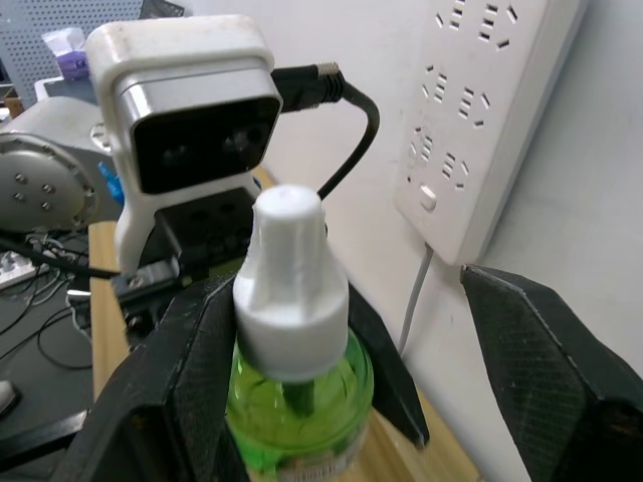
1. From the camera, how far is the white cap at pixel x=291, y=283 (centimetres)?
8.9 centimetres
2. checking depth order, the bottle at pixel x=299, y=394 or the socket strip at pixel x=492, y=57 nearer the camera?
the bottle
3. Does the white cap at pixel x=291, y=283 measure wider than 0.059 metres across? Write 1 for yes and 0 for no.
0
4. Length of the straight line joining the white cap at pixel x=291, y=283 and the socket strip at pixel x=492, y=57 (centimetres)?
17.5 centimetres
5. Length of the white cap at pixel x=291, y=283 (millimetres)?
46 millimetres
